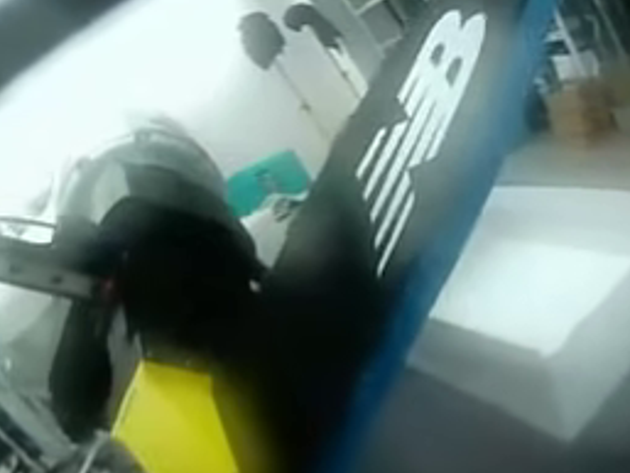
I want the one farther from the camera, the spot at pixel (x=452, y=317) or the spot at pixel (x=547, y=155).
The spot at pixel (x=547, y=155)
For this image, determine the depth of the spot at pixel (x=11, y=30).
12.5 feet
Is distance camera to the spot at pixel (x=513, y=251) smaller than 4 feet?
Yep
Next, the distance between the spot at pixel (x=513, y=251) and the spot at pixel (x=452, y=317).
0.4 feet
Quick one: depth of the spot at pixel (x=167, y=381)?
0.4 feet
Verify: the spot at pixel (x=288, y=113) has smaller depth from the camera than the spot at pixel (x=47, y=447).
Nope
Find the real distance, not the image one, between the spot at pixel (x=47, y=447) and the spot at pixel (x=11, y=30).
12.3 feet
